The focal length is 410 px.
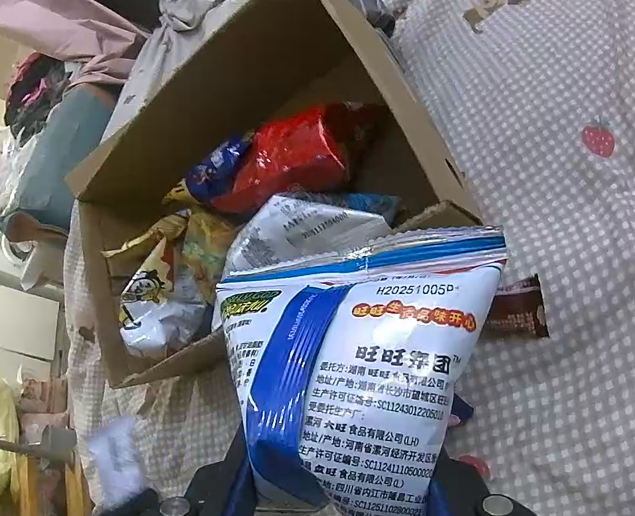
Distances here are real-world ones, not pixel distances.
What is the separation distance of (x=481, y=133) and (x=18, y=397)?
2.46 metres

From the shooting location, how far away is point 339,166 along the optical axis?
0.695ft

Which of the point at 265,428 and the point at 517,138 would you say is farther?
the point at 517,138

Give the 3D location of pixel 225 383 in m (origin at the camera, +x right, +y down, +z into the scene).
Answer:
(-0.075, 0.098, 0.309)

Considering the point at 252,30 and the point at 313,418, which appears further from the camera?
the point at 252,30

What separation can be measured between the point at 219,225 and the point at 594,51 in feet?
0.98

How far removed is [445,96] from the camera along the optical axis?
0.930 ft

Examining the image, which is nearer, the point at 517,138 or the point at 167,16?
the point at 517,138

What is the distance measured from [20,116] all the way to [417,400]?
1.17m

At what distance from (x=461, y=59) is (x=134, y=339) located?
0.33m

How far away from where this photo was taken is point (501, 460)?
0.538 feet

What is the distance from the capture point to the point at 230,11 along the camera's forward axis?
68.0cm

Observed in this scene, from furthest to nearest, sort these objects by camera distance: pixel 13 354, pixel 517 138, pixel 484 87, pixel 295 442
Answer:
pixel 13 354 → pixel 484 87 → pixel 517 138 → pixel 295 442

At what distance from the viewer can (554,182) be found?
0.20 m

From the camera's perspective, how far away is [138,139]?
0.982 feet

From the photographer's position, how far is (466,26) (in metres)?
0.29

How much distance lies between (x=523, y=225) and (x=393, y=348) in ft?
0.51

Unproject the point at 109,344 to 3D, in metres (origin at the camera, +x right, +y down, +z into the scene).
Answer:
(-0.171, 0.064, 0.296)

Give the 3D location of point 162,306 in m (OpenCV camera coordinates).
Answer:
(-0.115, 0.032, 0.284)

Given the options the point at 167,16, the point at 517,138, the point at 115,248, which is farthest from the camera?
the point at 167,16

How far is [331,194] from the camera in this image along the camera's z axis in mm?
232

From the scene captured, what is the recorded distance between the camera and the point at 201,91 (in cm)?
28.0

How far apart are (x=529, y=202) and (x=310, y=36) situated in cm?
18.4
